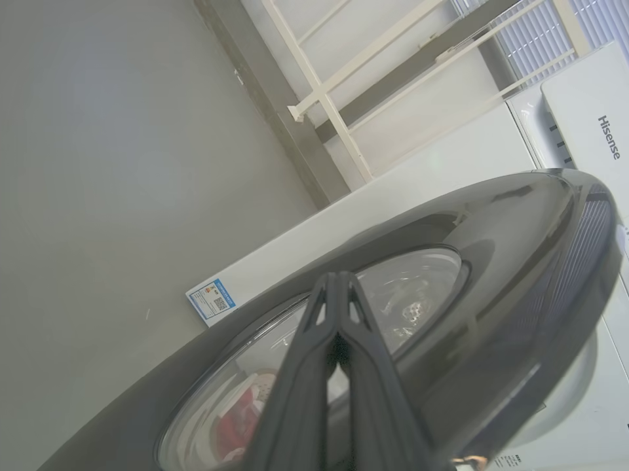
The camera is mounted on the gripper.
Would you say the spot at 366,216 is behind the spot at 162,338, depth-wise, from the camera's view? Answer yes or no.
no
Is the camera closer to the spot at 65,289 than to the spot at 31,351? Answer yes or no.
no
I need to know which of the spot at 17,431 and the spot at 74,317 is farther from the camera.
the spot at 74,317
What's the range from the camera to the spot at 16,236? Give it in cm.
56.3 cm
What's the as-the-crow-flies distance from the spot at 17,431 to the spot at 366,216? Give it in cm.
59.1 cm
